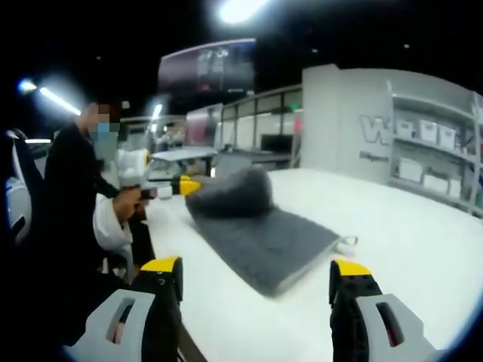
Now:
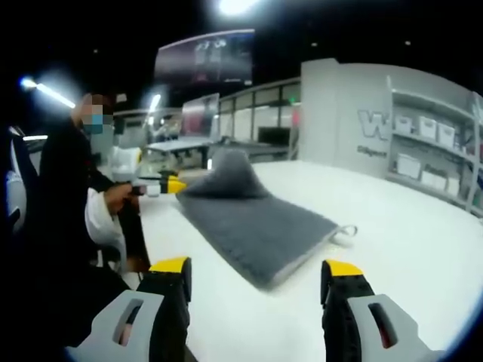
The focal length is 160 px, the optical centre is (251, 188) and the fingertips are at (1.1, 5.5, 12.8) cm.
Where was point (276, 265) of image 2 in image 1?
[281, 274]
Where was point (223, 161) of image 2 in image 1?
[228, 171]
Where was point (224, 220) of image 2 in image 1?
[230, 231]
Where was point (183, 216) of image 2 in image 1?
[191, 226]
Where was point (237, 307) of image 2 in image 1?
[244, 313]
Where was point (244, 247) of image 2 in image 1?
[250, 257]
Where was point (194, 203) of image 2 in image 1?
[201, 214]
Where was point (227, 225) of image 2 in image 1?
[233, 236]
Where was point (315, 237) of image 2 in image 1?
[317, 247]
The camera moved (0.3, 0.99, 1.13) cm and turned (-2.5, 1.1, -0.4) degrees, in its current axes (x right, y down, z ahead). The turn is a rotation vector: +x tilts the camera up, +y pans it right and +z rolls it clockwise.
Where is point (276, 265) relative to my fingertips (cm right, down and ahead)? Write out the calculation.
Match in image 1: (281, 274)
Lens distortion: too large to triangulate
Depth ≈ 16.5 cm
Right of the camera ≈ 2.8 cm
Down from the camera ≈ 8.8 cm
From the fingertips = (right, down, depth) - fingertips = (2.8, 8.8, 16.5) - (1.1, 5.5, 12.8) = (1.7, 3.3, 3.7) cm
Between the fingers? no
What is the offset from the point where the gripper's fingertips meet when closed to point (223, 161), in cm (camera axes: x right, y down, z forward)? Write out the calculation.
Match in image 1: (228, 171)
Lens distortion: small
With the camera's turn undone = (228, 171) rotated by (2.5, -1.1, 0.4) degrees = (225, 164)
Parallax in y = 164 - 161 = 3 px, too small to triangulate
Depth ≈ 33.4 cm
Right of the camera ≈ -6.0 cm
Down from the camera ≈ -5.8 cm
From the fingertips = (right, down, depth) - fingertips = (-6.0, -5.8, 33.4) - (1.1, 5.5, 12.8) = (-7.1, -11.3, 20.6) cm
Between the fingers? no
